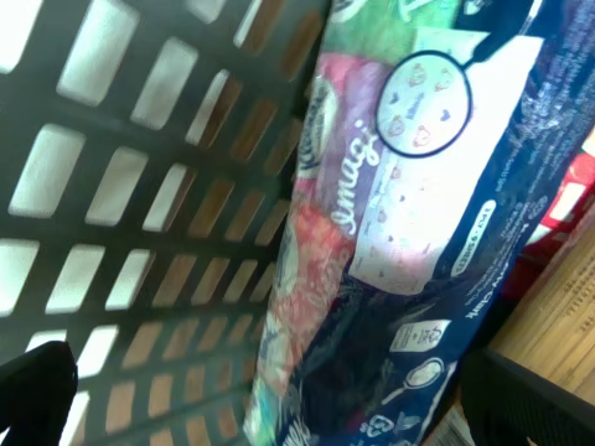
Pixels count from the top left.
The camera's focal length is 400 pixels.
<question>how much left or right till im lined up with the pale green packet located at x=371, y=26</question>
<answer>right 2.9 cm</answer>
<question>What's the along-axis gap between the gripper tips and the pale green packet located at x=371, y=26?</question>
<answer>~5.1 cm</answer>
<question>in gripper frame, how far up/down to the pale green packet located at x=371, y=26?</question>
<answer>up 7.2 cm</answer>
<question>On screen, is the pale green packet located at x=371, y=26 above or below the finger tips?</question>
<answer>above</answer>
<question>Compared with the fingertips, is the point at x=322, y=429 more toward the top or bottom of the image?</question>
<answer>bottom</answer>
